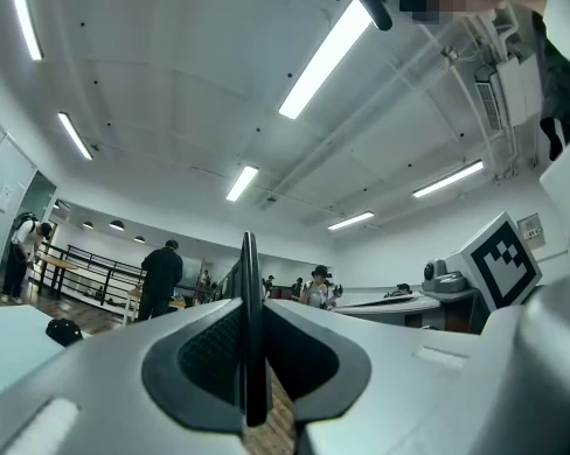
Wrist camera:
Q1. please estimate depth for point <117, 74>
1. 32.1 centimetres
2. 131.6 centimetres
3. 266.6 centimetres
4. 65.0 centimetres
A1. 2

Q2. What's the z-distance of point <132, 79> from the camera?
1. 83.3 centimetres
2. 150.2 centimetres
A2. 2

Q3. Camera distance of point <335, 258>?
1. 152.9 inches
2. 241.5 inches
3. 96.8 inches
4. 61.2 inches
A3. 2

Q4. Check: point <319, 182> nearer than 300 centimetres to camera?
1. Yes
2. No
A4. 2

